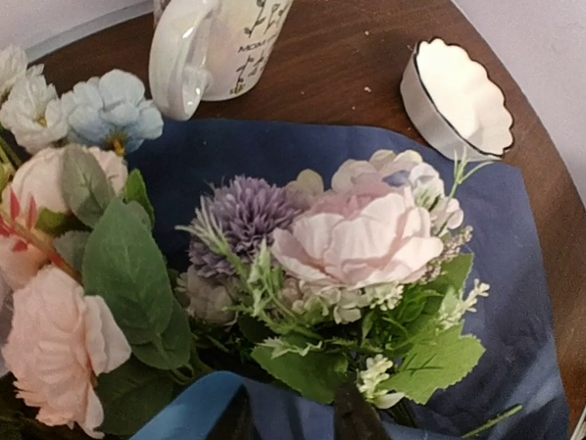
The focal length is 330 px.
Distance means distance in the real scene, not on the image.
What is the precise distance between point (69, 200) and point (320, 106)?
0.687ft

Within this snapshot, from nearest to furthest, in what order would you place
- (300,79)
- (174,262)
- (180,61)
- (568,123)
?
1. (180,61)
2. (174,262)
3. (300,79)
4. (568,123)

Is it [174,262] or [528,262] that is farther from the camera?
[528,262]

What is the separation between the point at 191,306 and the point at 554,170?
51.4cm

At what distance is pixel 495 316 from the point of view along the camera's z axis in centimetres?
26.9

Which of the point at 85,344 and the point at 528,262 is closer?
the point at 85,344

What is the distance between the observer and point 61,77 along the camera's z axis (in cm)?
19.9

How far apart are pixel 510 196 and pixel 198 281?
13.52 inches

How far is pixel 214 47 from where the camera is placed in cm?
16.7

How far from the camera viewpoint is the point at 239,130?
0.231 m

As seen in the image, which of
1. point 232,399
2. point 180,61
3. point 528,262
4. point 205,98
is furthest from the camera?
point 528,262

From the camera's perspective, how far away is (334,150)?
25.3 centimetres

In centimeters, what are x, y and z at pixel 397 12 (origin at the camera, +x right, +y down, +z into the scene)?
(13.3, -26.7, 35.2)

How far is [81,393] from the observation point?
90 millimetres

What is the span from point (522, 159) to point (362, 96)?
0.250 meters

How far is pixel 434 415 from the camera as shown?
222mm

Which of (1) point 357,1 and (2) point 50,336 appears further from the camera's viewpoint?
(1) point 357,1

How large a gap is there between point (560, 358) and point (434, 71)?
376 millimetres

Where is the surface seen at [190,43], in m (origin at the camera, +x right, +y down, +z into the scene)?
(-0.046, -0.079, 0.128)

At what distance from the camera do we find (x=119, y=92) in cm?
14.1

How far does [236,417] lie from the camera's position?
0.072 metres

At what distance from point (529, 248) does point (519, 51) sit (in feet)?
1.178

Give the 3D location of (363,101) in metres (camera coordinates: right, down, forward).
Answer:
(0.063, -0.107, 0.281)
